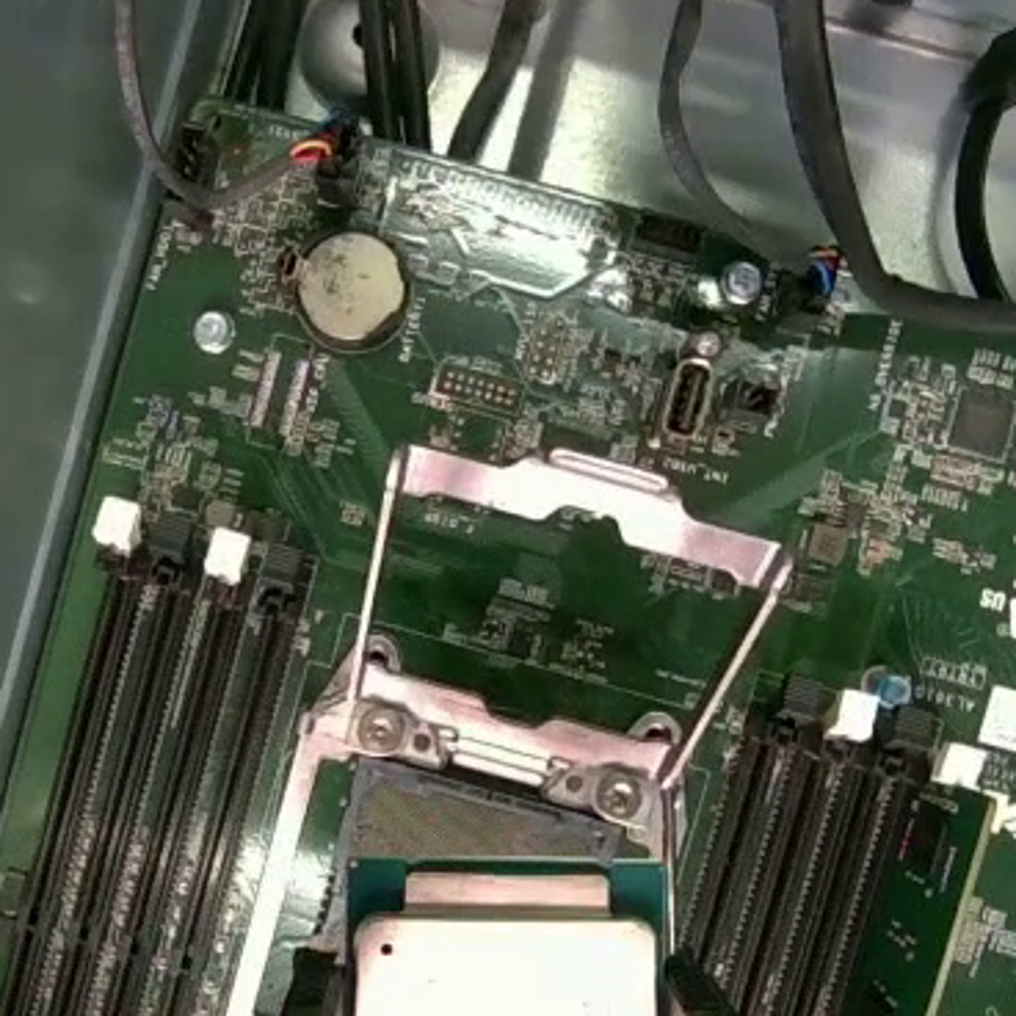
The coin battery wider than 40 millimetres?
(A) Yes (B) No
B
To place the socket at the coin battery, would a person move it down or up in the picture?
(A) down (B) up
B
